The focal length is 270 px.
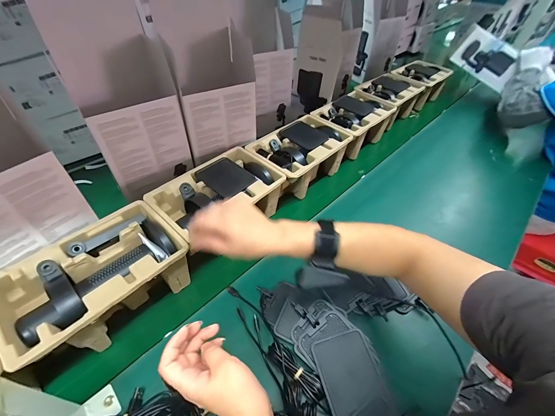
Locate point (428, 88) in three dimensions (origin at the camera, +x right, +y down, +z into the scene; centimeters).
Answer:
(53.0, -41.9, 93.4)

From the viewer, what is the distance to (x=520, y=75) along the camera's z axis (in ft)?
3.274

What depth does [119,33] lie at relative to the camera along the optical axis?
50.6 cm

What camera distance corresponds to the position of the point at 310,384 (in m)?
0.359

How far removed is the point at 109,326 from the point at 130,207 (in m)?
0.188

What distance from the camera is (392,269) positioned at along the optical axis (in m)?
0.354

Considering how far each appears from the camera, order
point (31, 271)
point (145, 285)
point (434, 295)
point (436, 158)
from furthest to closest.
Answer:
point (436, 158), point (145, 285), point (31, 271), point (434, 295)

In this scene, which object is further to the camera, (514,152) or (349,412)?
(514,152)

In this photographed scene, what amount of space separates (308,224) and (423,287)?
0.543ft

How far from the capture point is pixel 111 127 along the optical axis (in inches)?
17.11

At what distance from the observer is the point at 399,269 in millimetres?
348

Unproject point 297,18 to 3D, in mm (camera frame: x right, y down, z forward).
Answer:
(49, -465, 653)

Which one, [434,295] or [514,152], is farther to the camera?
[514,152]

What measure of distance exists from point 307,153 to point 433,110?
0.784m

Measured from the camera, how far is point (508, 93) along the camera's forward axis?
0.858 meters

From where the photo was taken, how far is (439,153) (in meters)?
1.098

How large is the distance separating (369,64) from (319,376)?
113.7cm

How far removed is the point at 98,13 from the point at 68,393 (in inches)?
24.79

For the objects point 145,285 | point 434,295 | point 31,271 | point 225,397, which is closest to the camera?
point 225,397

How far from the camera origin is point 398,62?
1.405 m

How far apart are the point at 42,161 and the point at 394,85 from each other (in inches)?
36.67

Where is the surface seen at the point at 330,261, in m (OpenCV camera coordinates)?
(0.074, 0.075, 0.370)

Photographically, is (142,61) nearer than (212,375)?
No
